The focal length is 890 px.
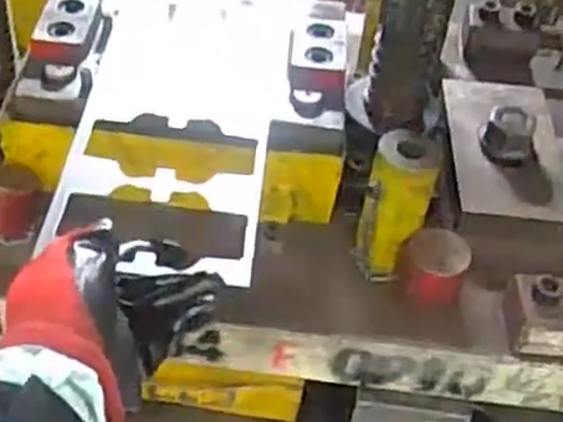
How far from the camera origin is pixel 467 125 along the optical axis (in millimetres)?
708

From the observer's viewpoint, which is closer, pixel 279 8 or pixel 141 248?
pixel 141 248

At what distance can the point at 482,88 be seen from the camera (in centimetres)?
74.9

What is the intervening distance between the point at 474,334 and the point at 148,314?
9.34 inches

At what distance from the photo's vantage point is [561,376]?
589 millimetres

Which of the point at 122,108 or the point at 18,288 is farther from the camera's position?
the point at 122,108

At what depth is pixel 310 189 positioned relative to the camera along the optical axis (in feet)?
2.069

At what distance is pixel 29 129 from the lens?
609mm

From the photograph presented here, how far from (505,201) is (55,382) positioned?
0.396 m

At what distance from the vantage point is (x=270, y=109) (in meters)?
0.598

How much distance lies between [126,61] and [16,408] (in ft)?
1.058

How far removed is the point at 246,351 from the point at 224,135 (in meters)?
0.143

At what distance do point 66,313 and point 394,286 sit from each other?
0.267 metres

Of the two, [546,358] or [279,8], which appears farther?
[279,8]

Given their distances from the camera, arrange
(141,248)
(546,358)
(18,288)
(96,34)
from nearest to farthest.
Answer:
1. (18,288)
2. (141,248)
3. (546,358)
4. (96,34)

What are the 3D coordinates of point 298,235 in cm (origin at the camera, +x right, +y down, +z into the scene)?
(1.2, 1.7, 63.3)

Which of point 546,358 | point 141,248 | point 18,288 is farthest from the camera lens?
point 546,358

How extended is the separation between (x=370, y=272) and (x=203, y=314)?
18.2 centimetres

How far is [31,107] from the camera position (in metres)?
0.589

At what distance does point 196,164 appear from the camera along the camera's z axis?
62.9cm

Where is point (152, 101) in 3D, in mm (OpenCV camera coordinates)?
(-87, -74, 596)

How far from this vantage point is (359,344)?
587mm

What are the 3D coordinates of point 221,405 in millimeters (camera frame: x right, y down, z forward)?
(-43, 140, 648)
